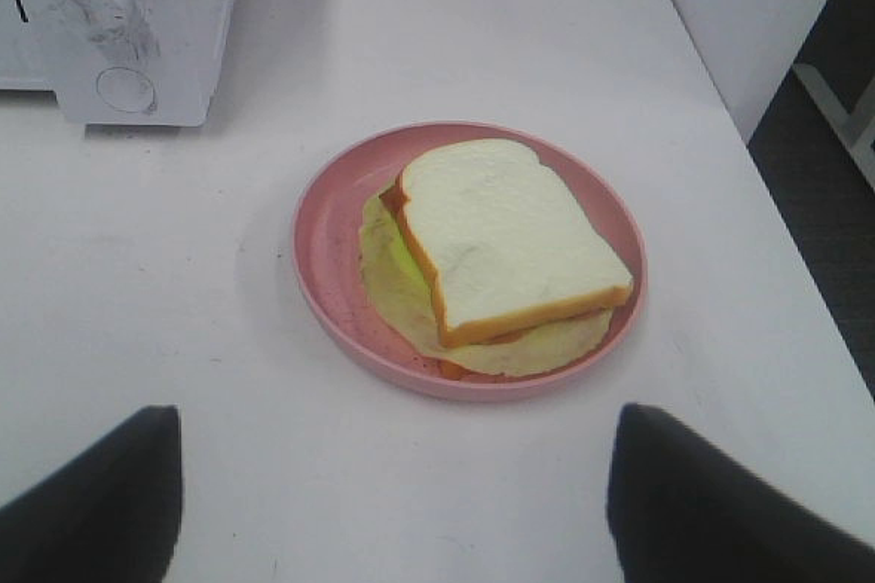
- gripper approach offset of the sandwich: 28.5 centimetres
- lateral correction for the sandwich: 6.3 centimetres right
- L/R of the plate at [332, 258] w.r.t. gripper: left
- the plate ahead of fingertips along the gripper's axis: 32.6 centimetres
